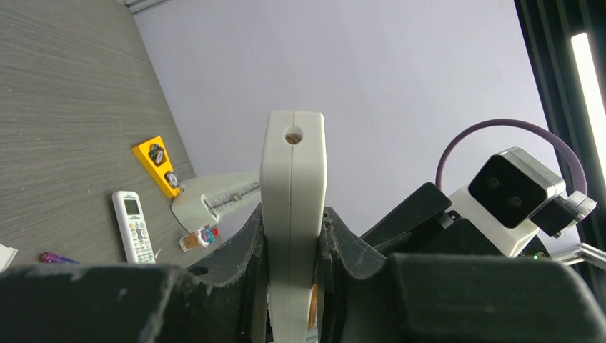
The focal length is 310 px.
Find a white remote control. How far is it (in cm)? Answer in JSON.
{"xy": [127, 204], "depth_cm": 48.6}
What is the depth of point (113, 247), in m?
0.453
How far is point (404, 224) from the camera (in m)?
0.207
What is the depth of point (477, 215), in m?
0.222
